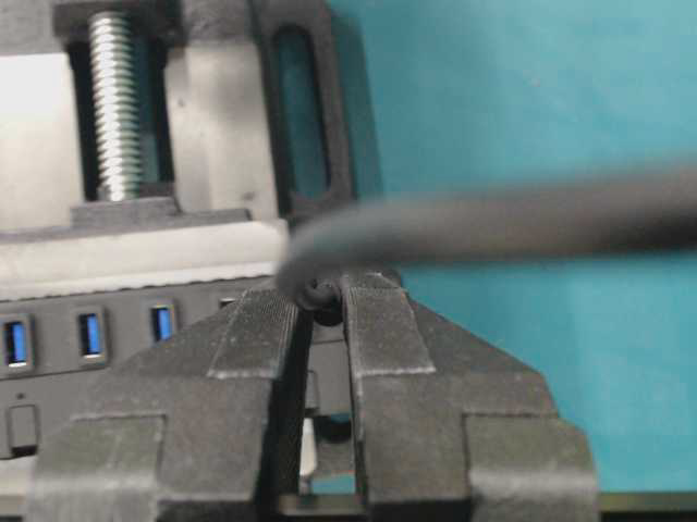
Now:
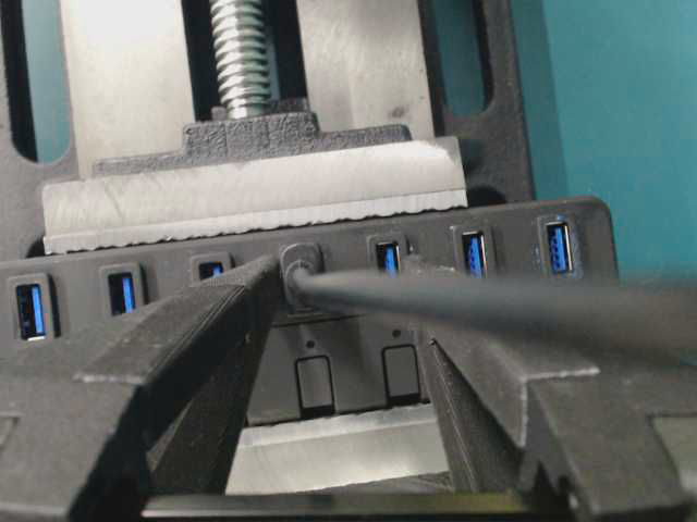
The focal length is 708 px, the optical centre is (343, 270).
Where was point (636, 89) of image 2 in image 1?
[445, 180]
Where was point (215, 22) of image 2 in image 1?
[98, 124]
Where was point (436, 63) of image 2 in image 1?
[285, 156]
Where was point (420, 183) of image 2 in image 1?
[257, 254]
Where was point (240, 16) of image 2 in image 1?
[119, 122]
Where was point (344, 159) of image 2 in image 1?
[197, 234]
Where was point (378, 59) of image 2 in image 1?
[233, 154]
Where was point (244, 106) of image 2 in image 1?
[120, 190]
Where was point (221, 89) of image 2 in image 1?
[102, 176]
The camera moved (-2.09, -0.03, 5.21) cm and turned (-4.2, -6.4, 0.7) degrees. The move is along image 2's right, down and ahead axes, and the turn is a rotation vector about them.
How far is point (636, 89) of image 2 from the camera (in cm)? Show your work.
Same point in image 1: (445, 180)
Lens distortion: small
Corrected for the turn = (445, 180) rotated by (4.2, 6.4, -0.7) degrees = (528, 122)
Shift in x = 528 - 636 = -108 px
Pixels from centre = 528 - 343 = 185 px
Depth = (focal length * move right - pixels from centre * move ahead) / shift = (708 * (-2.09) - 185 * 5.21) / (-108) = (-1479.72 - 963.85) / (-108) = -2443.57 / (-108) = 22.6 cm
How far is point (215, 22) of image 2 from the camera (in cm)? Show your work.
Same point in image 1: (98, 124)
Lens distortion: small
Corrected for the turn = (98, 124) rotated by (4.2, 6.4, -0.7) degrees = (178, 77)
Shift in y = 77 - 22 = 55 px
Pixels from centre = 77 - 270 = -193 px
Depth = (focal length * move down - pixels from centre * move ahead) / shift = (708 * (-0.03) - (-193) * 5.21) / 55 = (-21.24 - (-1005.53)) / 55 = 984.29 / 55 = 17.9 cm
